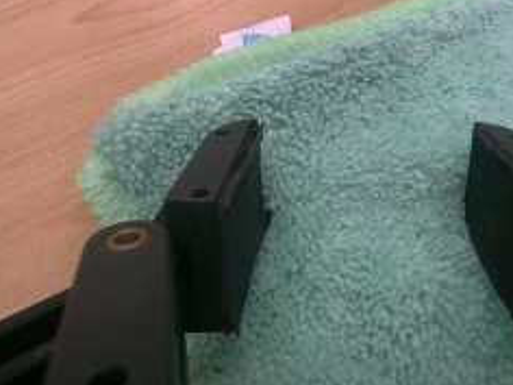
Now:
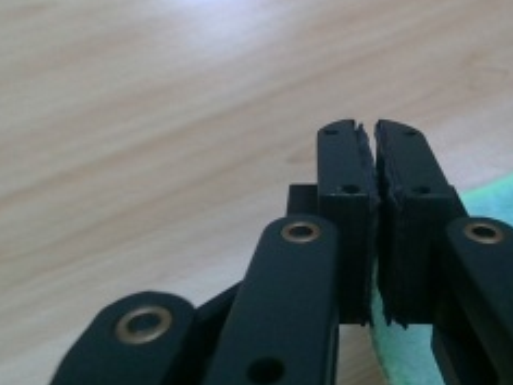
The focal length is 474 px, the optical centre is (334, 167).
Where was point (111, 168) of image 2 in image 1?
out of view
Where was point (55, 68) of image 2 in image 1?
out of view
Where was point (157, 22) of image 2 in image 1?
out of view
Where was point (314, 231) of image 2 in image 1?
on the gripper
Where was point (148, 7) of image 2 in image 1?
out of view
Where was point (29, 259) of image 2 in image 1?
out of view
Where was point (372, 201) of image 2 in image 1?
on the gripper
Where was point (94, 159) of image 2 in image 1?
out of view
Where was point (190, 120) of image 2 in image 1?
out of view
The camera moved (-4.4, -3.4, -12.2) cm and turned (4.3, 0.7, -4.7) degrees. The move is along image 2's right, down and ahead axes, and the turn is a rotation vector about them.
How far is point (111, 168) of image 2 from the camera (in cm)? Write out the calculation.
Match in image 1: out of view, so can't triangulate
Estimated depth ≈ 24.4 cm
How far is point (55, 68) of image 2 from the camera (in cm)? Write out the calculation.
Match in image 1: out of view, so can't triangulate
Estimated depth ≈ 27.2 cm
